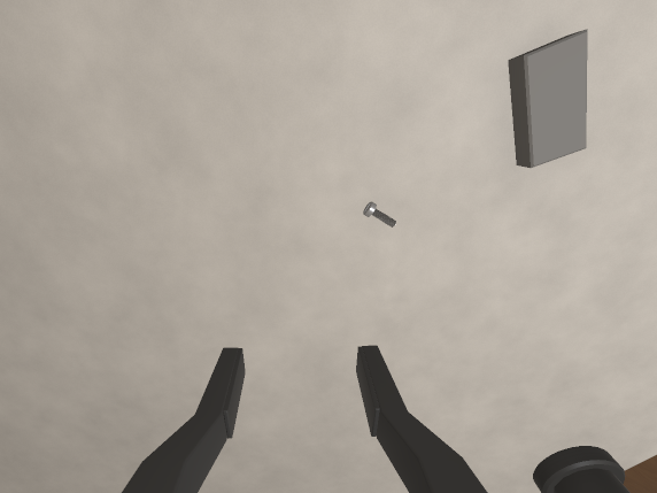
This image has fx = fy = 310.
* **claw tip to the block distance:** 225 mm
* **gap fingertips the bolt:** 160 mm
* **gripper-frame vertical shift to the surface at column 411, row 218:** 6 mm up
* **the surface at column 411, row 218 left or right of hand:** Right
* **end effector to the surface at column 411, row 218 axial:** 155 mm
